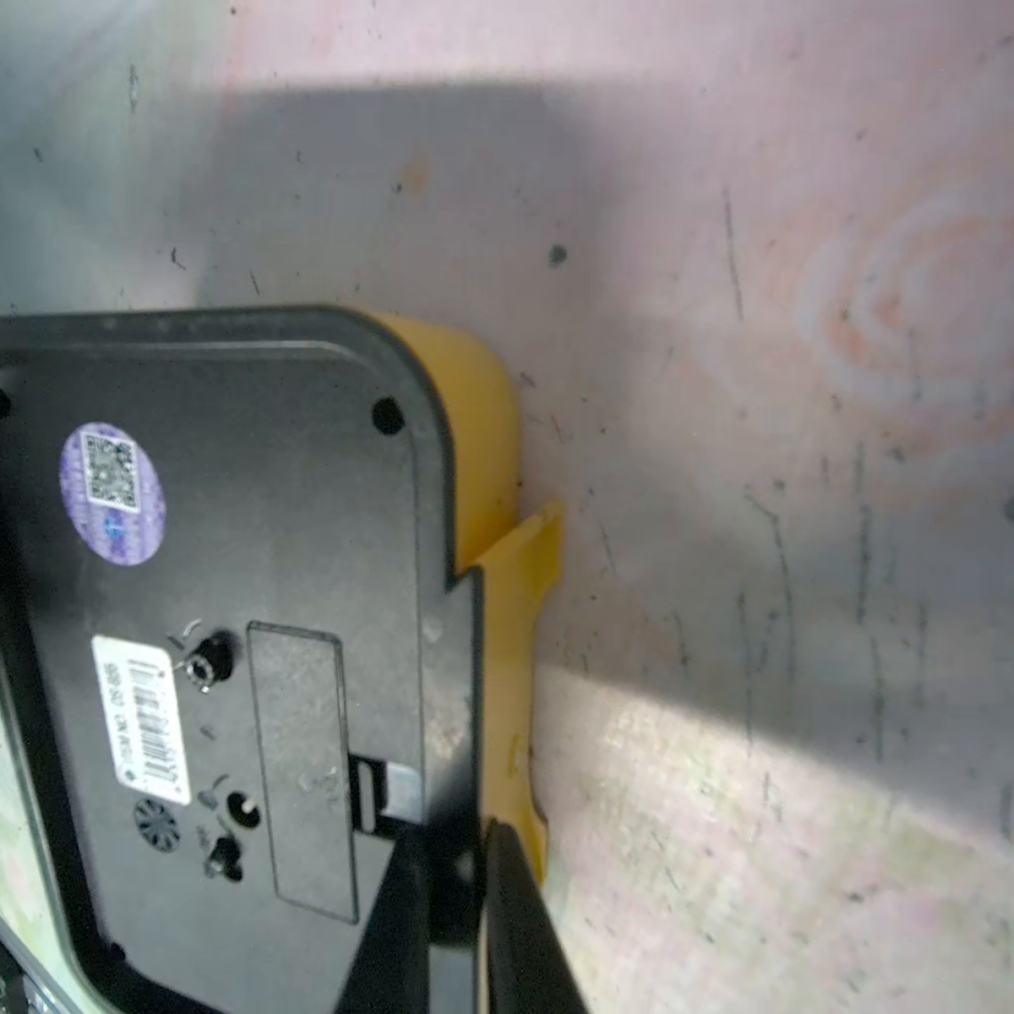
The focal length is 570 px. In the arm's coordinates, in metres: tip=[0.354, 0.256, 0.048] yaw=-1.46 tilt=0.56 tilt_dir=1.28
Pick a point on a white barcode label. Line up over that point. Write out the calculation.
White barcode label: at (147, 710)
Going straight down, the gripper lands at: (528, 734)
Offset right in the picture ≈ -0.068 m
Offset up in the picture ≈ 0.008 m
Picture right, in the arm's axes = (cos(yaw), sin(yaw)) = (cos(-1.46), sin(-1.46)) = (0.111, -0.994)
Picture up, in the arm's axes = (-sin(yaw), cos(yaw)) = (0.994, 0.111)
Move = offset right * picture right + offset up * picture up = -0.068 * (0.111, -0.994) + 0.008 * (0.994, 0.111) = (0.000, 0.068) m
Target = tip + move = (0.354, 0.256) + (0.000, 0.068) = (0.354, 0.324) m
Distance to move = sqrt(0.000^2 + 0.068^2) = 0.068 m
Already lined up (within 0.02 m)? 0.068 >= 0.02, so no
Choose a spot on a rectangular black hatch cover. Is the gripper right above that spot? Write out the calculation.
Rectangular black hatch cover: at (299, 764)
Going straight down, the gripper lands at: (528, 734)
Offset right in the picture ≈ -0.032 m
Offset up in the picture ≈ 0.005 m, ignoring height (the point only appears below the landing spot because of the viewpoint)
Picture right, in the arm's axes = (cos(yaw), sin(yaw)) = (cos(-1.46), sin(-1.46)) = (0.111, -0.994)
Picture up, in the arm's axes = (-sin(yaw), cos(yaw)) = (0.994, 0.111)
Move = offset right * picture right + offset up * picture up = -0.032 * (0.111, -0.994) + 0.005 * (0.994, 0.111) = (0.001, 0.032) m
Target = tip + move = (0.354, 0.256) + (0.001, 0.032) = (0.355, 0.288) m
Distance to move = sqrt(0.001^2 + 0.032^2) = 0.032 m
Lined up (within 0.02 m)? 0.032 >= 0.02, so no
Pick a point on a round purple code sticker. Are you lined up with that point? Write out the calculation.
Round purple code sticker: at (111, 492)
Going straight down, the gripper lands at: (528, 734)
Offset right in the picture ≈ -0.068 m
Offset up in the picture ≈ 0.051 m
Picture right, in the arm's axes = (cos(yaw), sin(yaw)) = (cos(-1.46), sin(-1.46)) = (0.111, -0.994)
Picture up, in the arm's axes = (-sin(yaw), cos(yaw)) = (0.994, 0.111)
Move = offset right * picture right + offset up * picture up = -0.068 * (0.111, -0.994) + 0.051 * (0.994, 0.111) = (0.043, 0.073) m
Target = tip + move = (0.354, 0.256) + (0.043, 0.073) = (0.397, 0.329) m
Distance to move = sqrt(0.043^2 + 0.073^2) = 0.085 m
Lined up (within 0.02 m)? 0.085 >= 0.02, so no
